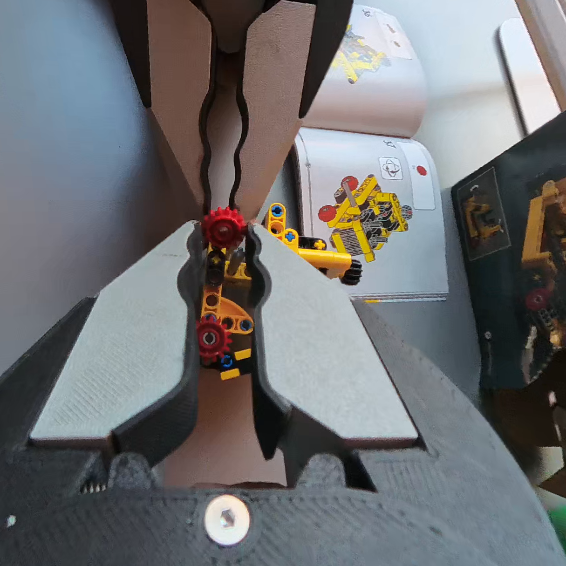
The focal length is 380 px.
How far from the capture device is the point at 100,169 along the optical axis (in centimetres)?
19.3

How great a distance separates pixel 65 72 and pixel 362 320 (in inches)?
8.77

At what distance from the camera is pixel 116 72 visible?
0.209 meters

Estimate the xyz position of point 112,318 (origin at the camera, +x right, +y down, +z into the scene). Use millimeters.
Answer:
(-41, 8, 84)

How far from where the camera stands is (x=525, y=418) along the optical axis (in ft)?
0.861

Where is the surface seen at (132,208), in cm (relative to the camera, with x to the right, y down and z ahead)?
(-8.5, -4.2, 19.6)

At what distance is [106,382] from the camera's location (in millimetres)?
69

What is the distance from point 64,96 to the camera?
0.193 m

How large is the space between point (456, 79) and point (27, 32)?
0.319 meters

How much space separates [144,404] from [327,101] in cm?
23.8

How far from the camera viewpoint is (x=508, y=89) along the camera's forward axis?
347mm

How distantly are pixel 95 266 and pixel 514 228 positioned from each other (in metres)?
0.238

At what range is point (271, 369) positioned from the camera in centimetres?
7.8

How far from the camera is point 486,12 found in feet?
1.195

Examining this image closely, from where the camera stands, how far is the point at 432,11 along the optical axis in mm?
336

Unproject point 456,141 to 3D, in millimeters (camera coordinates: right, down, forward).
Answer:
(128, -110, 307)
